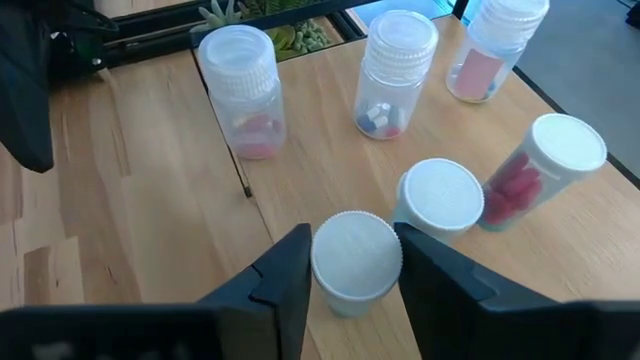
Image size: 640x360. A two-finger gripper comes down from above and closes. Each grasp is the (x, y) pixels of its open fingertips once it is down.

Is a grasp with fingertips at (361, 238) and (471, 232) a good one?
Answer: Yes

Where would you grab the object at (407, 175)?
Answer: [[366, 191], [470, 268]]

